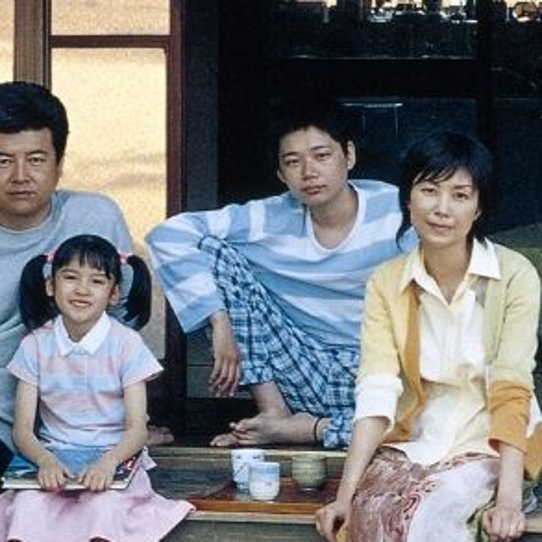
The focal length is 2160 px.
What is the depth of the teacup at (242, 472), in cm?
520.7
